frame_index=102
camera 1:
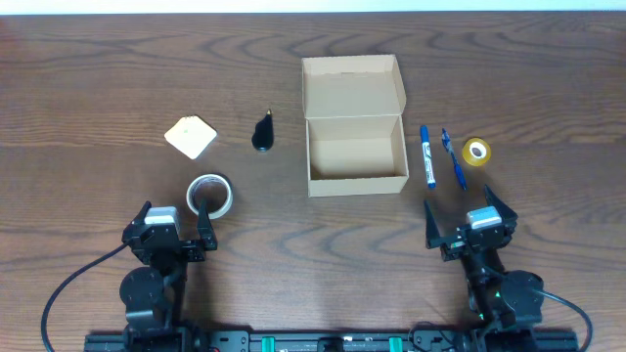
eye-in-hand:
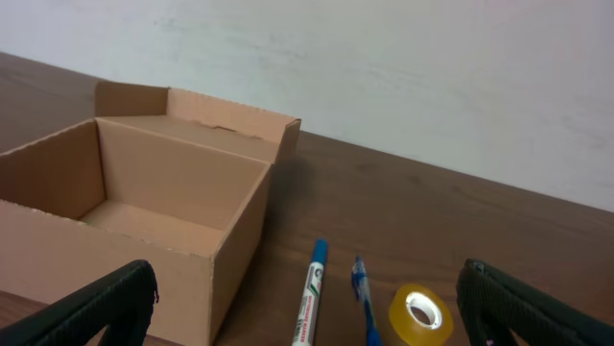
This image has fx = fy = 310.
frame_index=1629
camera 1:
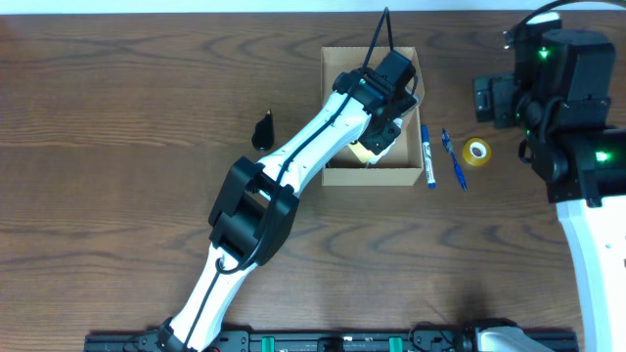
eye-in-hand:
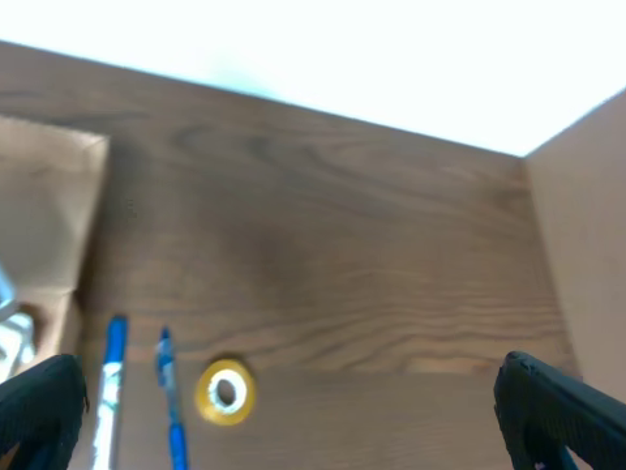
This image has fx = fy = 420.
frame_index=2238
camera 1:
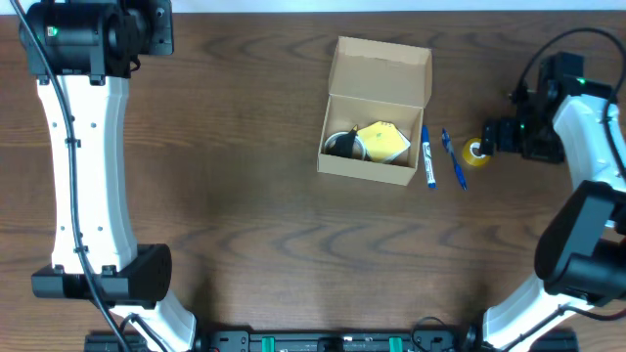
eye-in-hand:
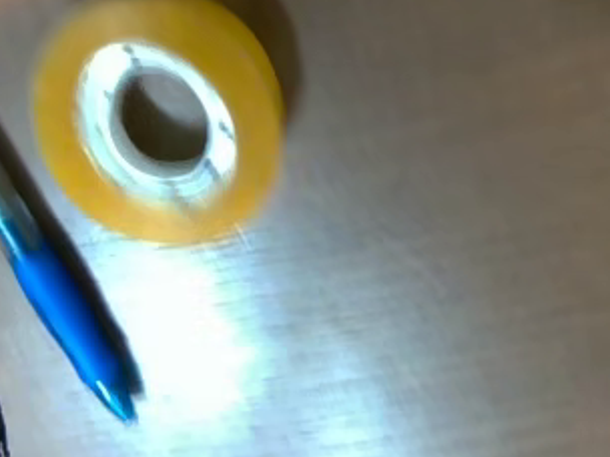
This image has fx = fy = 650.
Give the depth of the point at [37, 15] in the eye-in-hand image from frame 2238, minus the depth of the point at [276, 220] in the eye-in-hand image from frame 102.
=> -23.7 cm
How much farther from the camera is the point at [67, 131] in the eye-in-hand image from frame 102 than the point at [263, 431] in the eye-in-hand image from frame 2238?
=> 8.7 cm
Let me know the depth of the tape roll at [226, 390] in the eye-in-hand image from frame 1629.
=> about 40.4 cm
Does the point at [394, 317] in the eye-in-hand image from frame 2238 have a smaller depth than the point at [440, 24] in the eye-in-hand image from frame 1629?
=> yes
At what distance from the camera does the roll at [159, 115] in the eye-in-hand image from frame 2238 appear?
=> about 15.5 cm
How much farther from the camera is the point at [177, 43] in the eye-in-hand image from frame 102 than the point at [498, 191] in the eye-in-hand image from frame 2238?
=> 44.8 cm
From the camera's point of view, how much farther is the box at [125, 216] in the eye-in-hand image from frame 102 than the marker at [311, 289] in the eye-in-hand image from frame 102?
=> about 5.2 cm
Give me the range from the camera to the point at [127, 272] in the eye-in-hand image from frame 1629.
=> about 41.5 cm
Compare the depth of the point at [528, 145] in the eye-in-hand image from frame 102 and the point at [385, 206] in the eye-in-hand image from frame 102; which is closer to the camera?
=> the point at [385, 206] in the eye-in-hand image from frame 102
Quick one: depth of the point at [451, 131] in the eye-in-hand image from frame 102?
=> about 57.5 cm
